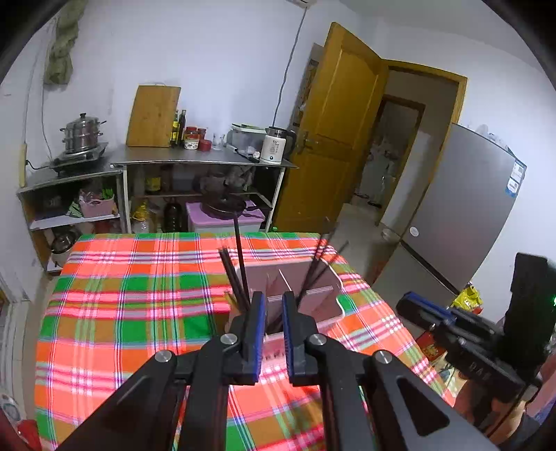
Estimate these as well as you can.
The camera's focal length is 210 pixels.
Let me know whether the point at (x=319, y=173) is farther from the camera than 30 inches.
yes
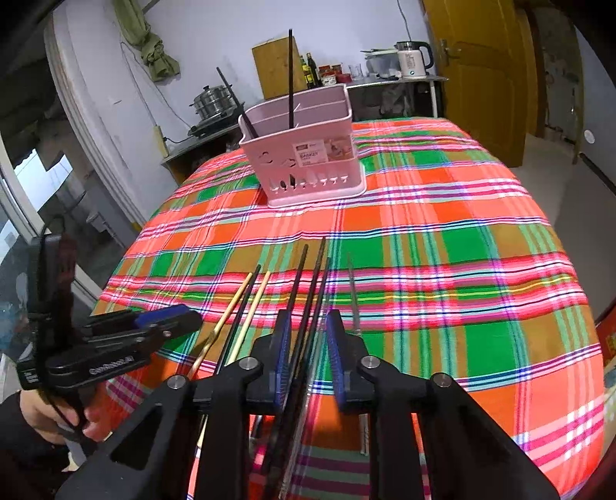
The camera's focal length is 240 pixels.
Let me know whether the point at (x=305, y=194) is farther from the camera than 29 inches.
no
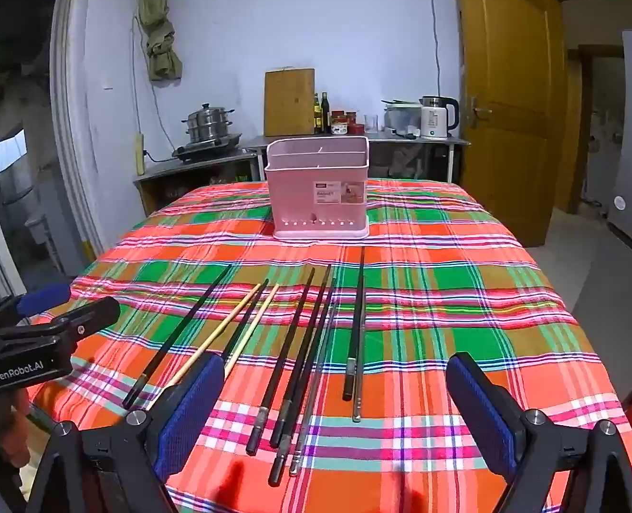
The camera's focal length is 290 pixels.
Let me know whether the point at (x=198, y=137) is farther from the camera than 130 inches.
no
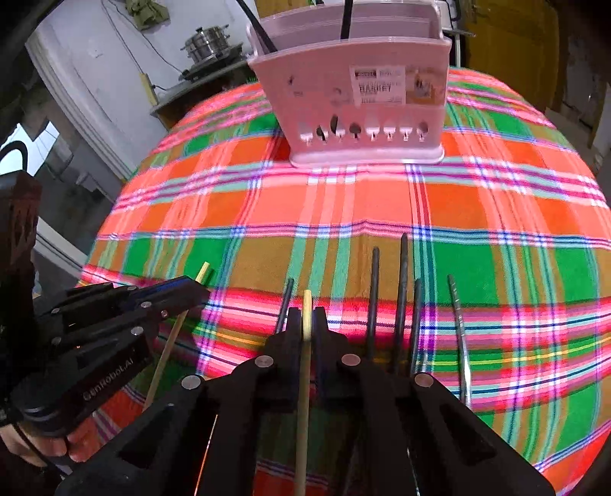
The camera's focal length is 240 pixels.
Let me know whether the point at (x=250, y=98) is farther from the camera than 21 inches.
no
